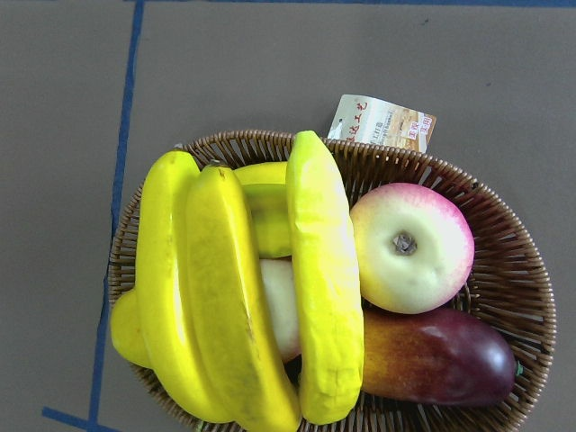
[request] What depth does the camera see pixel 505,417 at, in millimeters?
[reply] 258
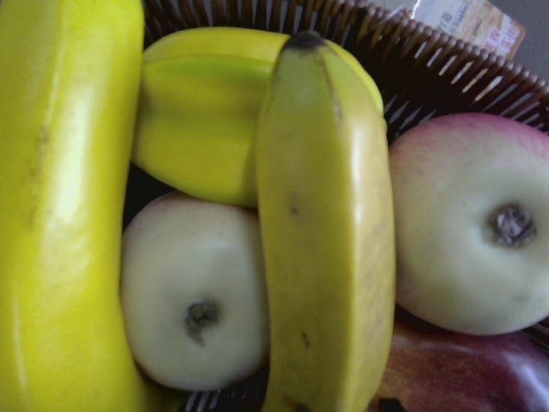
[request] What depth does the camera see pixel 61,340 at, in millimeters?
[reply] 102
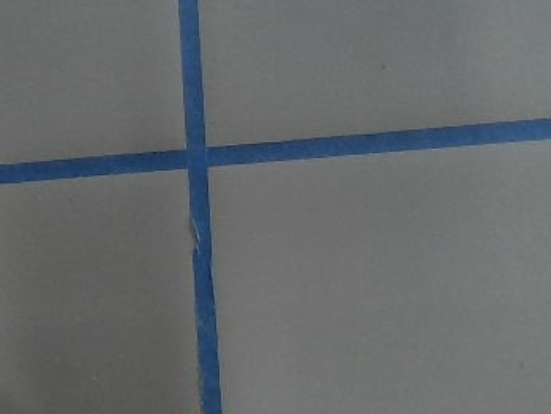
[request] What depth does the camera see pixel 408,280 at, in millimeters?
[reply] 363
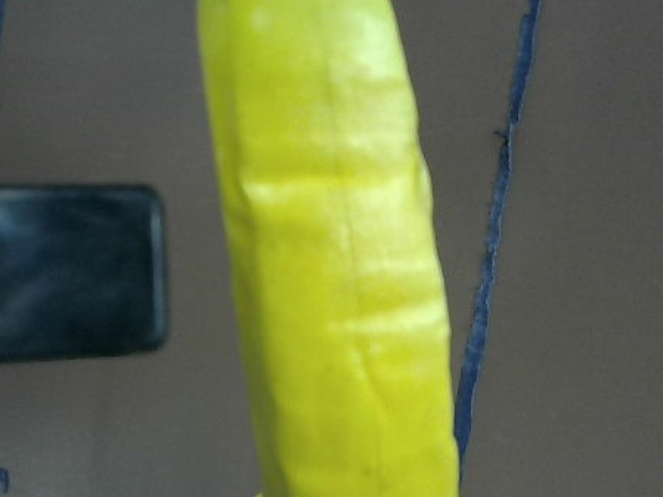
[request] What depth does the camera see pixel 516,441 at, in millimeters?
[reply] 356
